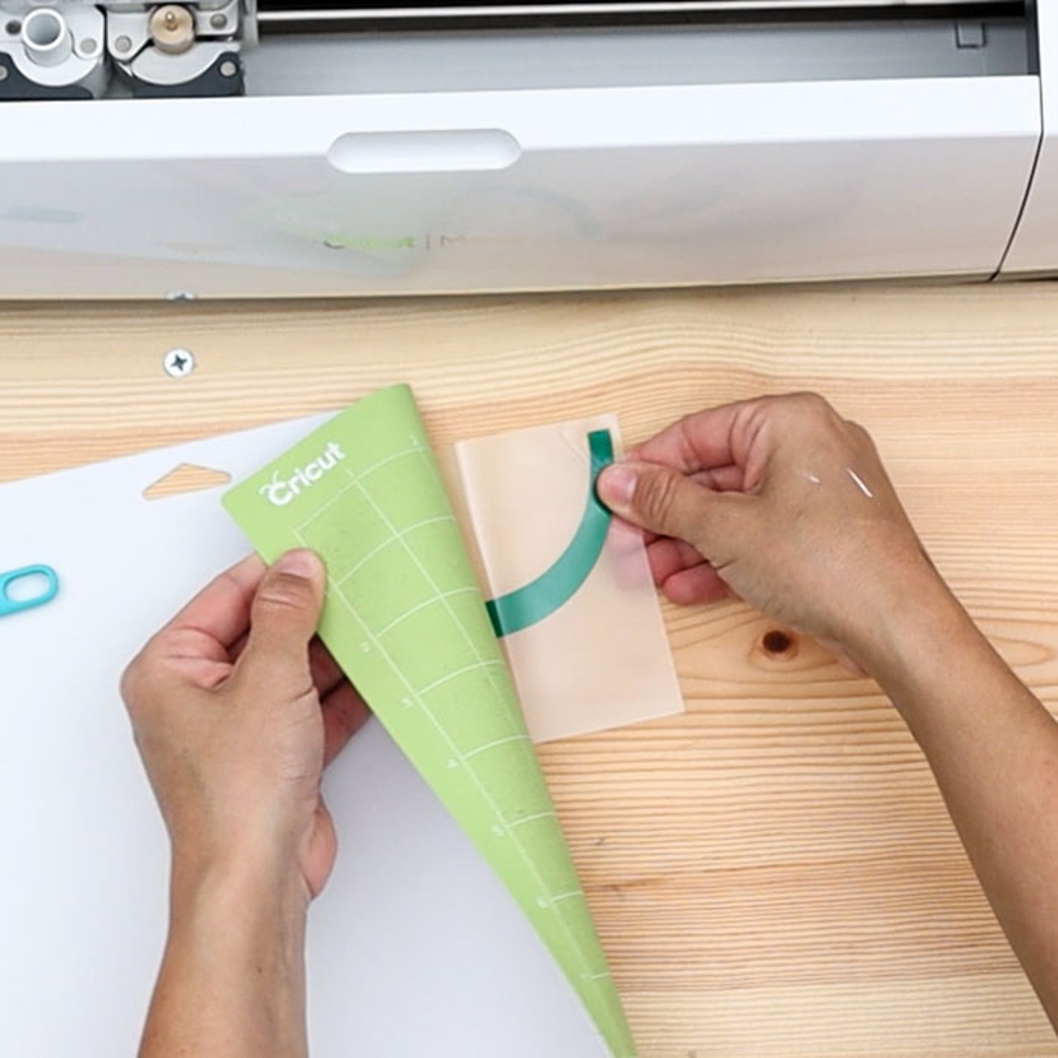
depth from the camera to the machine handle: 723 millimeters
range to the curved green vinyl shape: 803 millimeters
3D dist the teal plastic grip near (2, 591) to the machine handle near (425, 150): 210 millimeters
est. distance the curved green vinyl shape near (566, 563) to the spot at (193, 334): 148 millimeters
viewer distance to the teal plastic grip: 800 millimeters
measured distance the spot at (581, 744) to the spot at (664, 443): 103 millimeters
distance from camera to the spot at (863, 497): 766 millimeters
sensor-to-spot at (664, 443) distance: 803 millimeters
